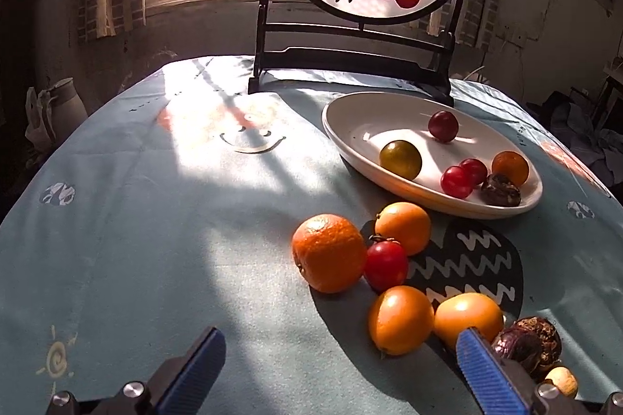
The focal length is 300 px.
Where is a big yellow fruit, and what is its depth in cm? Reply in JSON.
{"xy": [400, 321], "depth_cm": 14.5}
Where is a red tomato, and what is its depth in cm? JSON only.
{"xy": [456, 184], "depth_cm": 24.6}
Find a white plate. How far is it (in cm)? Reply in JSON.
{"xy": [362, 121], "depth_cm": 34.3}
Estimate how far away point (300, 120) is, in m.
0.337
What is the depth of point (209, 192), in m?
0.227
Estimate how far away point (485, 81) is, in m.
1.054
